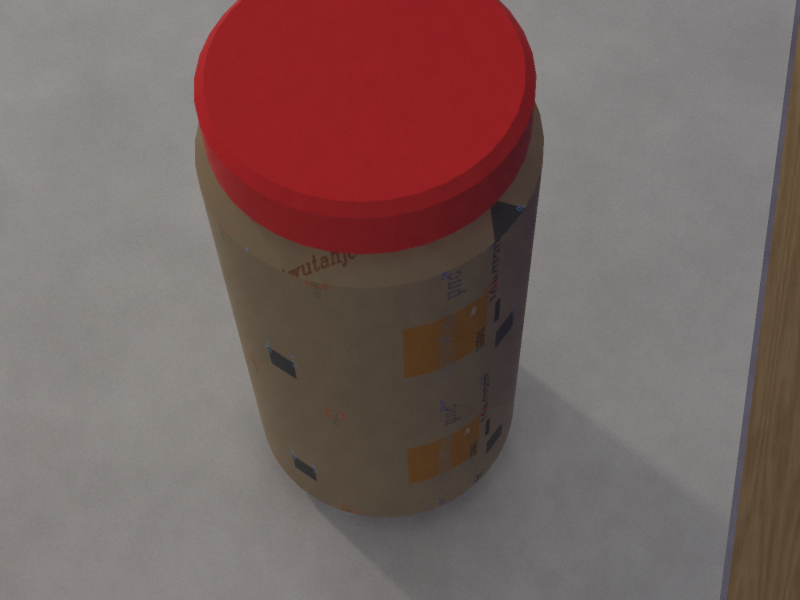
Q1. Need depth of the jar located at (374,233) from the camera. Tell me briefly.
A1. Somewhere near 22.2 centimetres.

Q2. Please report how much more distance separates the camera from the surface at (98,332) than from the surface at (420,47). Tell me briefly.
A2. I'd say 12.9 centimetres.

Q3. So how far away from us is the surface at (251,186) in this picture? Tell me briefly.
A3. The camera is 22.1 centimetres from the surface at (251,186).

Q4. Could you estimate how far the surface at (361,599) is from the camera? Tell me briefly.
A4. 32.2 centimetres from the camera.

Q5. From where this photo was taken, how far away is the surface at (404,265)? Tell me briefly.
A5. It's 23.1 centimetres away.

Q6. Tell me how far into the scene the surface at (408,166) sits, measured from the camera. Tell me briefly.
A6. Close to 22.0 centimetres.

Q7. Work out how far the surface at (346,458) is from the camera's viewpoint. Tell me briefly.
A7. About 29.8 centimetres from the camera.

